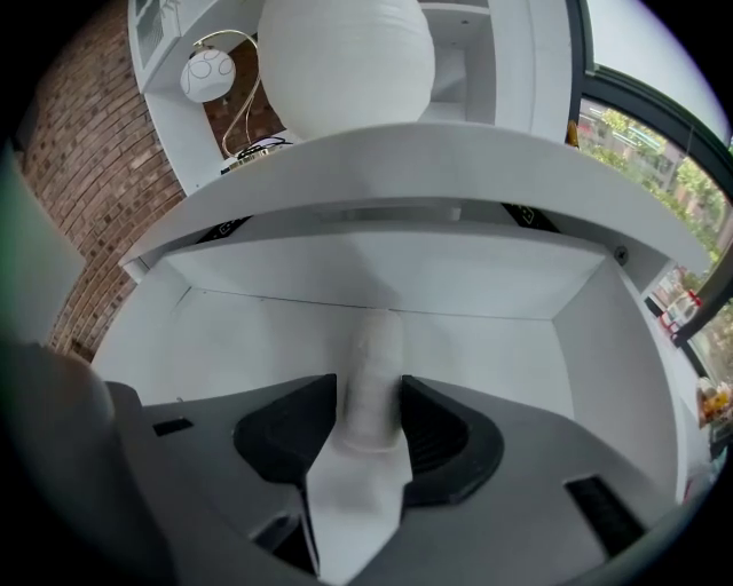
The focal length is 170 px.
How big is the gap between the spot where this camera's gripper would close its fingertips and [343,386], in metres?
0.027

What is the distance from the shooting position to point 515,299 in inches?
4.20

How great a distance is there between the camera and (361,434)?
0.088 m

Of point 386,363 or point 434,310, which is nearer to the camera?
point 386,363

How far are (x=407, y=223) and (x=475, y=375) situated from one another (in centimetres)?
11.6

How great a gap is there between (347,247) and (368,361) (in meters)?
0.071

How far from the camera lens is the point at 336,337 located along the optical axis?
0.475 ft

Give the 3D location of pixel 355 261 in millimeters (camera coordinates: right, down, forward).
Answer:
(-8, -20, 112)

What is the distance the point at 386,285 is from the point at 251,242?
10.9 cm

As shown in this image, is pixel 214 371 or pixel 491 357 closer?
pixel 491 357

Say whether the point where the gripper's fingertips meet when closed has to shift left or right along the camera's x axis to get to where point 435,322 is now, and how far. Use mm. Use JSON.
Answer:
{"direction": "right", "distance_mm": 63}

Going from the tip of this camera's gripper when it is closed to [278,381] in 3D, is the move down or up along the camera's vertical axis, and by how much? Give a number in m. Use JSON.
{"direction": "down", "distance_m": 0.024}

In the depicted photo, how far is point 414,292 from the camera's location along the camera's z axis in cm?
12.5

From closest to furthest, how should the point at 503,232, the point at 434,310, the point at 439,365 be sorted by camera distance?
the point at 503,232 → the point at 439,365 → the point at 434,310

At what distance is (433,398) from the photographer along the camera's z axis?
6.4cm

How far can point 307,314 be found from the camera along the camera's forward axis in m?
0.164

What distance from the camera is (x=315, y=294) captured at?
156mm

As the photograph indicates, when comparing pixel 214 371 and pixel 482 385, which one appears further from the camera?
pixel 214 371

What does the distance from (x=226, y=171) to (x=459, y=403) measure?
0.654 meters

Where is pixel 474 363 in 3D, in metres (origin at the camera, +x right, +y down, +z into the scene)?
(0.080, 0.054, 0.113)

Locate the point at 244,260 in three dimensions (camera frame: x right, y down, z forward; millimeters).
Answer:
(-113, -29, 136)

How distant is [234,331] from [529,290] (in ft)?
0.922

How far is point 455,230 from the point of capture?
3.18 inches

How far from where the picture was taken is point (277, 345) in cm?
14.9

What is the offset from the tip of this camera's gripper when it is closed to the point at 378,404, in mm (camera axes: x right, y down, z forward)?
(13, 15, -14)

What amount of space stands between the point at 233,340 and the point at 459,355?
22.4 centimetres

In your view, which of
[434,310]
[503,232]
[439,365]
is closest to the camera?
[503,232]
